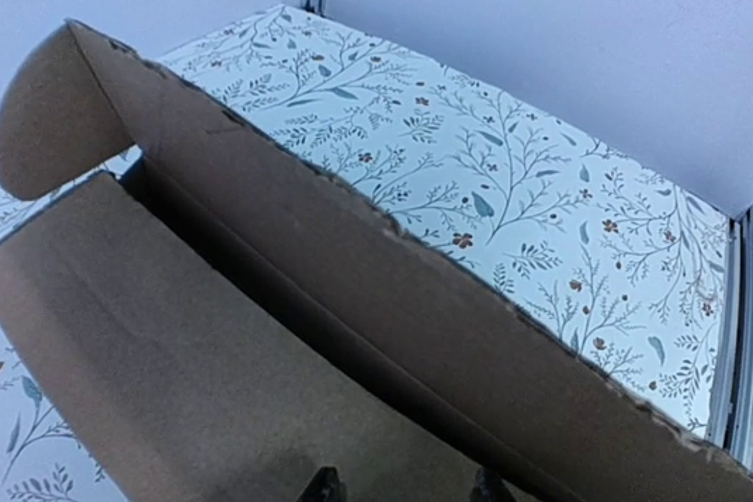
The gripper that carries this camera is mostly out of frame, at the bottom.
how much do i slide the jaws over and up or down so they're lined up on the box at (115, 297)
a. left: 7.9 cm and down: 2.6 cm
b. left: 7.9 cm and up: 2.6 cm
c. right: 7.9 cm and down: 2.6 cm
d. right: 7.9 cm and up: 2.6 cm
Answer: b.
